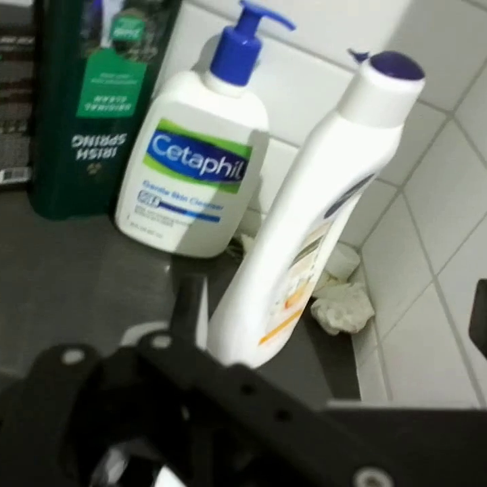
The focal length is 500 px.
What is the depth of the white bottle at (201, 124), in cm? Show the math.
Actual size ≈ 9.0 cm
Edge pixels: (151, 105), (266, 150)
Size in the image = √((266 - 151)² + (150 - 105)²) = 123 px
Depth = focal length × actual size / size in the image = 500 × 9.0 / 123 = 36.6 cm
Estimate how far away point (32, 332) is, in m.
0.33
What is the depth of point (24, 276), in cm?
35.8
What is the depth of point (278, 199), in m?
0.28
